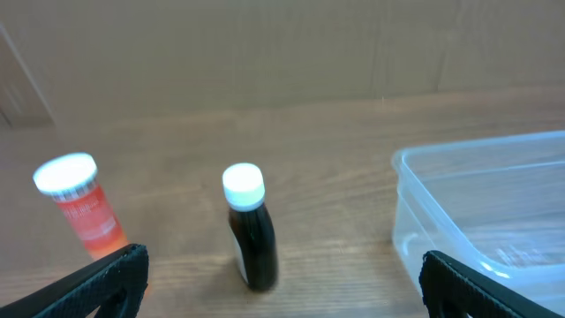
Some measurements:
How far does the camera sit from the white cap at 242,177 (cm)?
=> approx. 21.0cm
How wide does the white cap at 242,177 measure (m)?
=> approx. 0.028m
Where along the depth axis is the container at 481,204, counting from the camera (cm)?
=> approx. 28.5cm
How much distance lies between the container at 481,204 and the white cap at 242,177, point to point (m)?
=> approx. 0.243m
